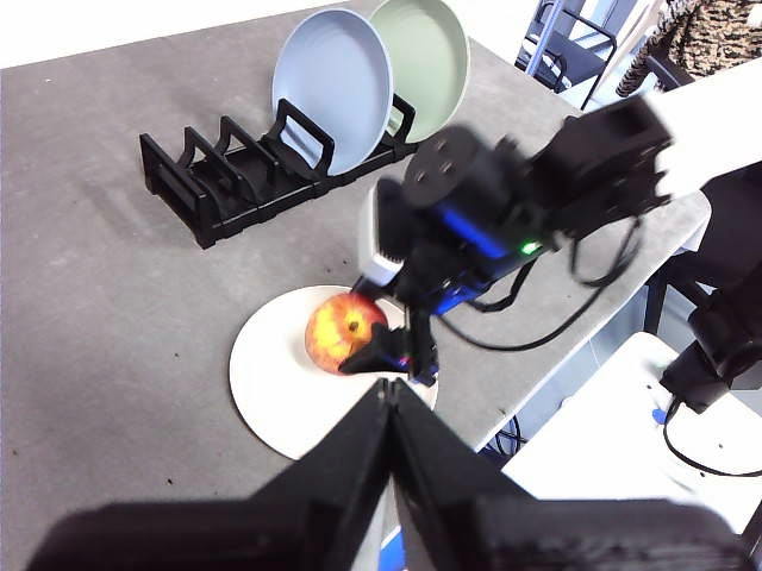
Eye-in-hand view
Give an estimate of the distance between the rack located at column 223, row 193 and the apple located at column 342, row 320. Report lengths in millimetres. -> 261mm
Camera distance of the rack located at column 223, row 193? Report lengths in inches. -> 24.9in
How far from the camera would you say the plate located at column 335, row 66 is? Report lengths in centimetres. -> 67.5cm
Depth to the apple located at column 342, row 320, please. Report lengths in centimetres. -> 47.4cm
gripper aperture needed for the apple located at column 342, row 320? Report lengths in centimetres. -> 7.5cm
